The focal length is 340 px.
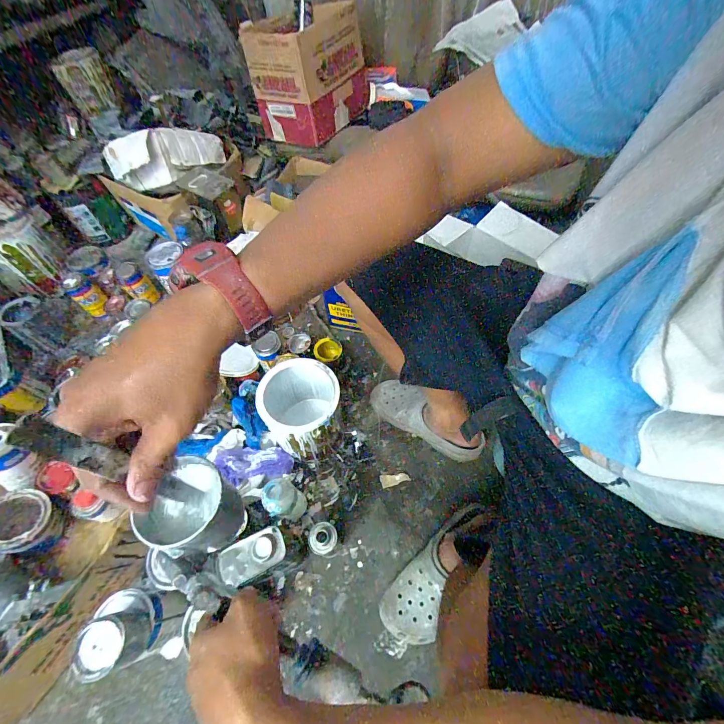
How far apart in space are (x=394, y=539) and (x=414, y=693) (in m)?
0.399

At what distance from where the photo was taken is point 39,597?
61.5cm

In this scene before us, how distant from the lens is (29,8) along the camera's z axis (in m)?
1.070

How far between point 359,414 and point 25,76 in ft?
4.214

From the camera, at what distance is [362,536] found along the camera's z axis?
721 millimetres

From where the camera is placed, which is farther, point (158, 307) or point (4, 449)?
point (4, 449)

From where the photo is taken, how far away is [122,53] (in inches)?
46.71

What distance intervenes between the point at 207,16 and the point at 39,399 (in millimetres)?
1186

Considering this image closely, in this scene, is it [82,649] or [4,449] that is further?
[4,449]

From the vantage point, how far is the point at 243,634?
265 millimetres

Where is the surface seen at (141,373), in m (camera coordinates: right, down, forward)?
(-0.134, 0.007, 0.207)

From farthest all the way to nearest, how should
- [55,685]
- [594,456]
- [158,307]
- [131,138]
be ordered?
[131,138], [55,685], [594,456], [158,307]

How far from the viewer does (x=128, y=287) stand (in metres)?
0.992

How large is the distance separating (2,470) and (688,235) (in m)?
1.012

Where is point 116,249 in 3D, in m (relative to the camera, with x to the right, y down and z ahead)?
(-0.872, -0.399, 1.205)

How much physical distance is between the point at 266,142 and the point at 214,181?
1.049 ft

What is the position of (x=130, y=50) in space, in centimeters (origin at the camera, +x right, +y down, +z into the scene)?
(-80.7, -108.7, 118.6)

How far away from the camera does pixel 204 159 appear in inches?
40.70

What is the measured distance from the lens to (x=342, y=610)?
0.655 m

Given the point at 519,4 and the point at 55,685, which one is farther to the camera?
the point at 519,4

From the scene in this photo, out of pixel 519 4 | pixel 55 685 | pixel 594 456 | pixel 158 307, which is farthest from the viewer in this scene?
pixel 519 4

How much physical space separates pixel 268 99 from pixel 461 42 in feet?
1.886

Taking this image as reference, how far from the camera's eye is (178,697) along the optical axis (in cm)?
60.3
